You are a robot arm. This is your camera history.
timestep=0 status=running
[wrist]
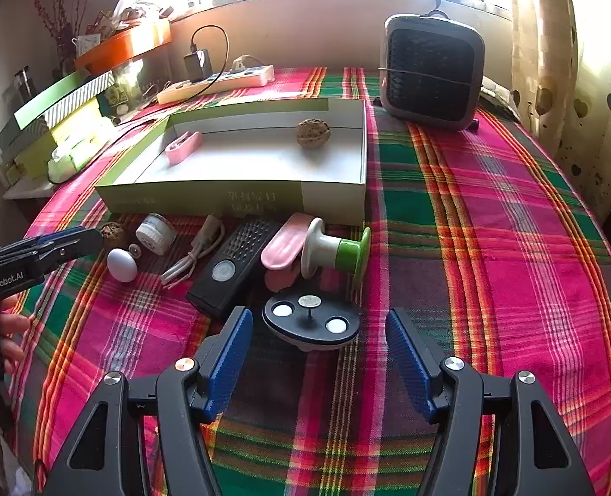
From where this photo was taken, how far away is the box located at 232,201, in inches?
6.7
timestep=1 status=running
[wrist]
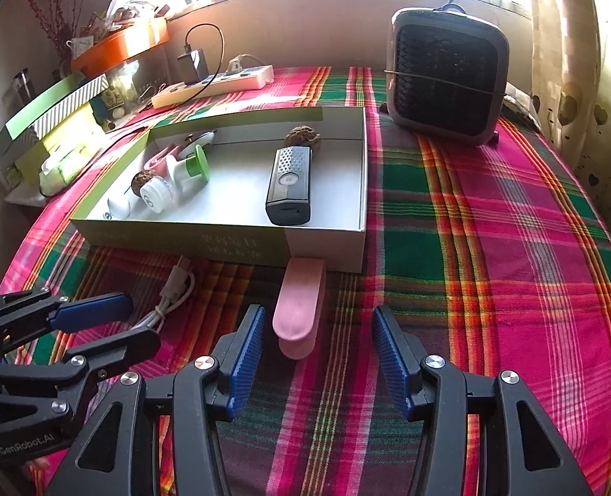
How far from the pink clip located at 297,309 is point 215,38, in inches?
26.5
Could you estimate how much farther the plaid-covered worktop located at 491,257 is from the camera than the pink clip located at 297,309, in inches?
1.1
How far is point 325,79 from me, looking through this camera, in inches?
14.9
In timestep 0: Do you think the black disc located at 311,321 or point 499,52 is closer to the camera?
black disc located at 311,321
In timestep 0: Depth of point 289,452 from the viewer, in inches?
3.6
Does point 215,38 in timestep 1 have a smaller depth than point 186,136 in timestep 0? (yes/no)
no
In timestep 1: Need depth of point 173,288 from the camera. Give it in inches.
5.5
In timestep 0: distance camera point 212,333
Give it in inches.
5.3
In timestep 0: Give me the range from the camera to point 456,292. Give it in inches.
5.3
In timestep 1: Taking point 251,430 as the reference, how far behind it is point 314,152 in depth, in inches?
4.1
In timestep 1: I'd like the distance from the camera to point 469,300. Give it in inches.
4.9
